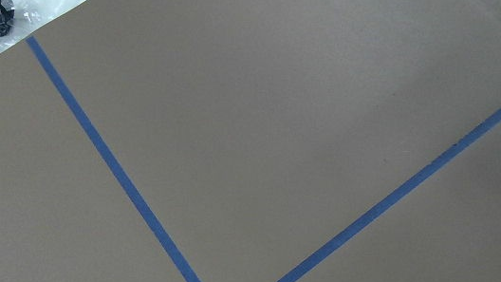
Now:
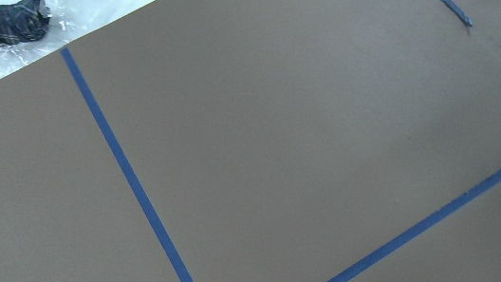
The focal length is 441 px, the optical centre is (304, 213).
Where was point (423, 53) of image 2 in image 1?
[400, 8]
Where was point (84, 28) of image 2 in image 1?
[51, 18]
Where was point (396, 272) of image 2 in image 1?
[392, 231]
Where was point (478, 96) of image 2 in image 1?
[460, 46]
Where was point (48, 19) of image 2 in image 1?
[12, 12]
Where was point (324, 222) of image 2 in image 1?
[315, 188]
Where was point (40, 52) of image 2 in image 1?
[5, 46]
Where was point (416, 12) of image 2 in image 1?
out of view
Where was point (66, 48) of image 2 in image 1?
[33, 37]
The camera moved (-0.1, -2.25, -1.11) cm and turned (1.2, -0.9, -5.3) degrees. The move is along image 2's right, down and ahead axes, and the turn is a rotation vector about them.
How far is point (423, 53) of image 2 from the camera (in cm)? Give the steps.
In image 1: (400, 8)
Lens distortion: small
With the camera's turn undone = (400, 8) rotated by (-1.2, 0.9, 5.3) degrees = (424, 28)
Shift in y = 28 - 53 = -25 px
Pixels from centre = 28 - 213 = -185 px
Depth = (focal length × move down - pixels from centre × move ahead) / shift = (441 × (-2.25) - (-185) × (-1.11)) / (-25) = (-992.25 - 205.35) / (-25) = -1197.6 / (-25) = 47.9 cm
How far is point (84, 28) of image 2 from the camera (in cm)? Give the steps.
In image 1: (51, 18)
Lens distortion: small
With the camera's turn undone = (51, 18) rotated by (-1.2, 0.9, 5.3) degrees = (81, 9)
Shift in y = 9 - 28 = -19 px
Pixels from centre = 9 - 213 = -204 px
Depth = (focal length × move down - pixels from centre × move ahead) / shift = (441 × (-2.25) - (-204) × (-1.11)) / (-19) = (-992.25 - 226.44) / (-19) = -1218.69 / (-19) = 64.1 cm
